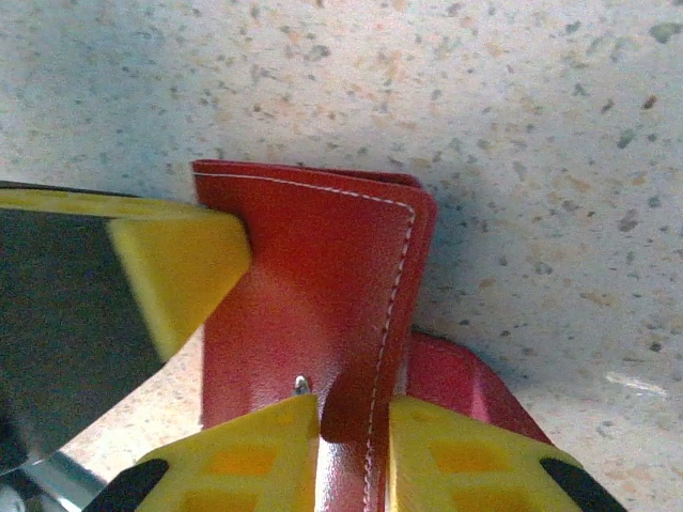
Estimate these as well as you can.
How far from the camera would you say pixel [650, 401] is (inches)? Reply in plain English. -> Along the camera's viewing axis, pixel [650, 401] is 3.6in out.
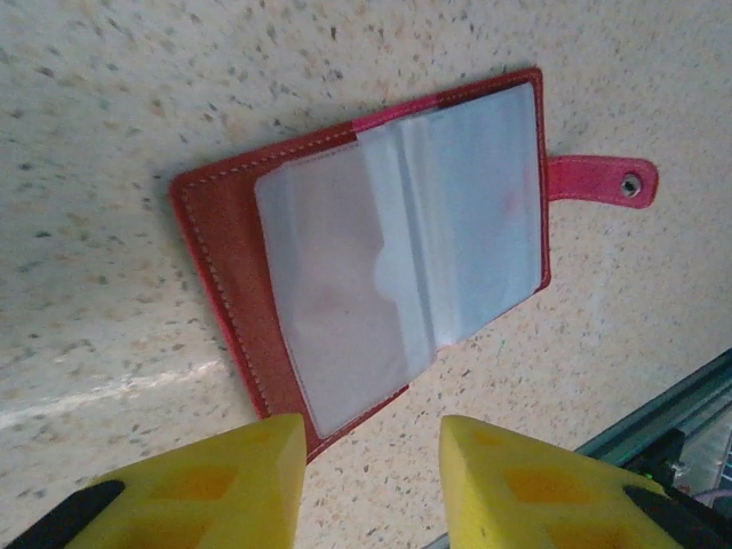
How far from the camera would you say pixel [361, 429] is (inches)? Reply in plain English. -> Along the camera's viewing axis, pixel [361, 429] is 7.3in out.
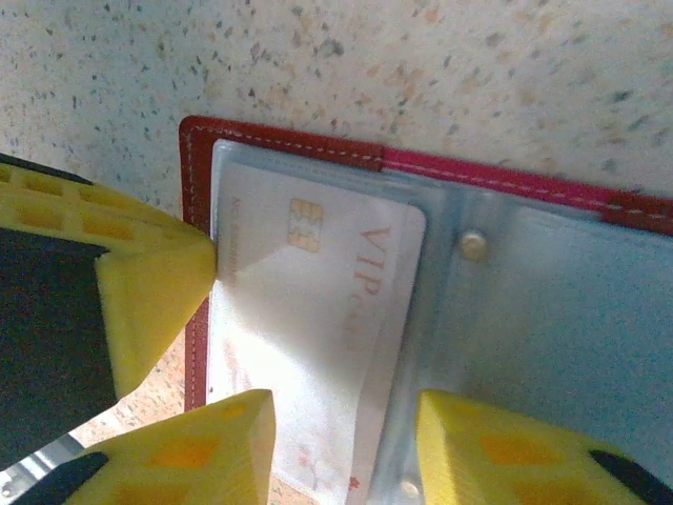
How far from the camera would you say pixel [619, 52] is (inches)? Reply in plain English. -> Along the camera's viewing axis, pixel [619, 52] is 2.6in out.
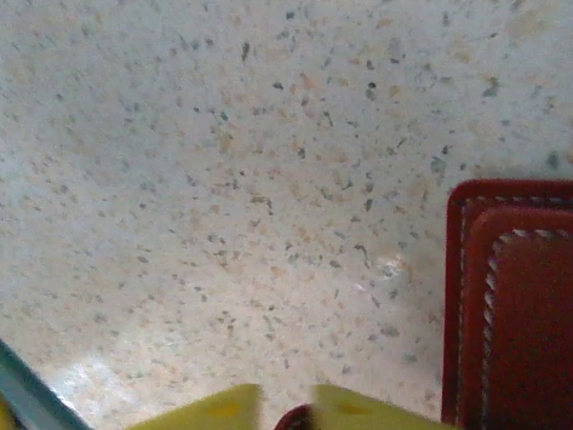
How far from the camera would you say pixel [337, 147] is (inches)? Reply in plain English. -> Along the camera's viewing axis, pixel [337, 147] is 4.3in out.
